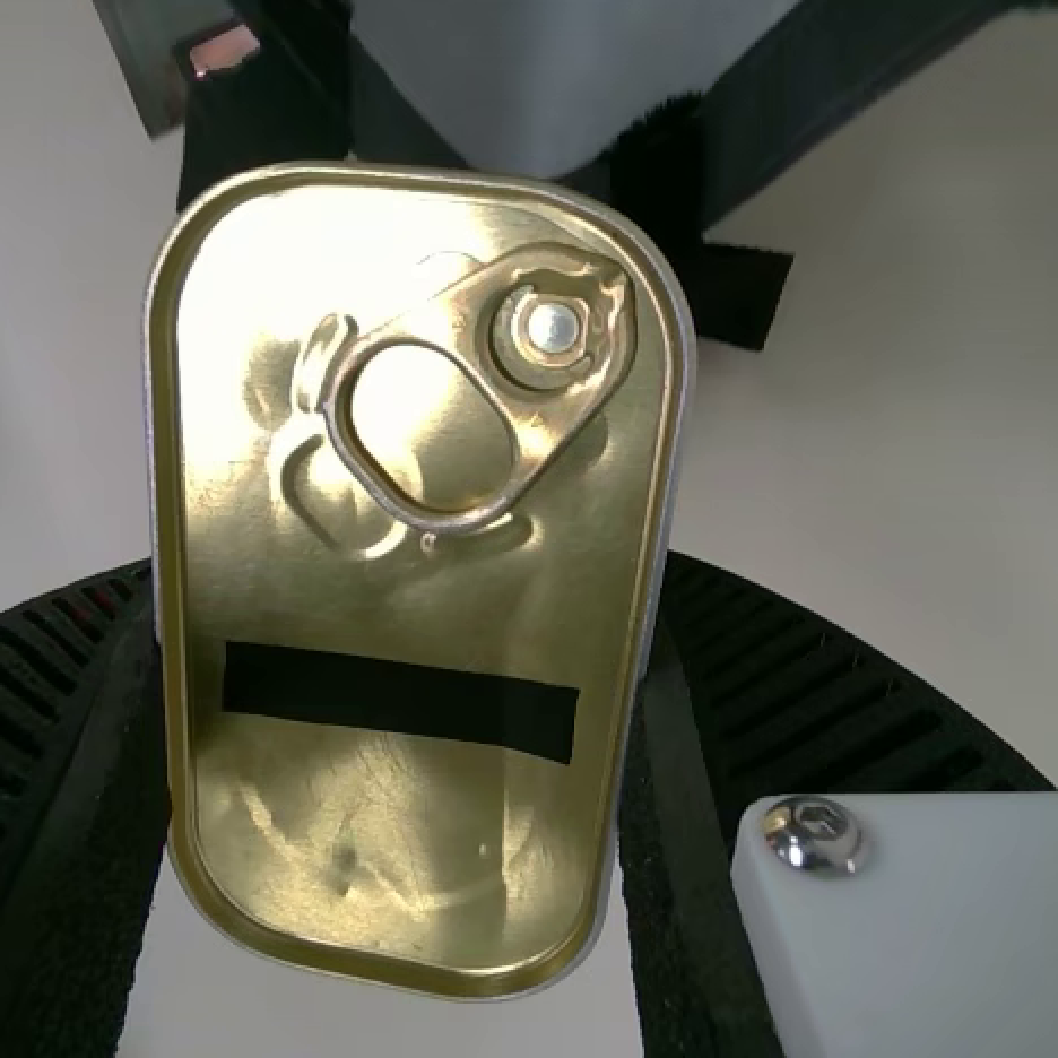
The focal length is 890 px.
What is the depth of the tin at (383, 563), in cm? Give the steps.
Actual size ≈ 8.9 cm
Opposite edges: (321, 971), (444, 173)
Size in the image = √((444 − 321)² + (971 − 173)²) = 807 px
Distance = focal length × actual size ÷ size in the image = 890 × 8.9 ÷ 807 = 9.8 cm
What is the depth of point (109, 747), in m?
0.08
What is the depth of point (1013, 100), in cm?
24.4
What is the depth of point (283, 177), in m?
0.09
